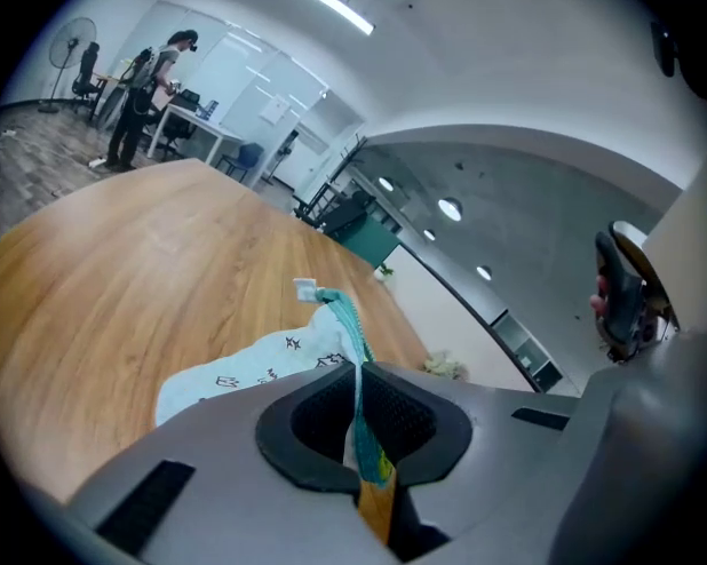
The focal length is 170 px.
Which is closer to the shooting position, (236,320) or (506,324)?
(236,320)

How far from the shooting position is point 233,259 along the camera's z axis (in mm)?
289

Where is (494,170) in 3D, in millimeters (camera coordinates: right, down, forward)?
(2628, -2068, 2327)

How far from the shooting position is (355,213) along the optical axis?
147.5 cm

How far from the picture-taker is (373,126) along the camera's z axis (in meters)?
2.61

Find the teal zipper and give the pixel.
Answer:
[355, 334]

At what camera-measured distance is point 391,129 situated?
2.05m

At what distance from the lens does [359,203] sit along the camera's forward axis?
1539 millimetres

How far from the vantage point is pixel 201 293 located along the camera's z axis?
0.20m

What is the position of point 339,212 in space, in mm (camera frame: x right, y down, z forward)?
(-143, -700, 1641)

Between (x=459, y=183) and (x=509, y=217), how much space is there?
56.89 inches

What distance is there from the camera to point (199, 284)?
201 mm

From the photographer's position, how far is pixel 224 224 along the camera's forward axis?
0.34 metres

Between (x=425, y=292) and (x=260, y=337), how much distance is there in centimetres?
67.9

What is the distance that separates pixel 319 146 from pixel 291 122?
3156 mm

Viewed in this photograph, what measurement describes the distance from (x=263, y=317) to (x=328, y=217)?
5.225 feet

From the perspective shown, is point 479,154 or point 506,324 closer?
point 479,154

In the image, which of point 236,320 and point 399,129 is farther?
point 399,129
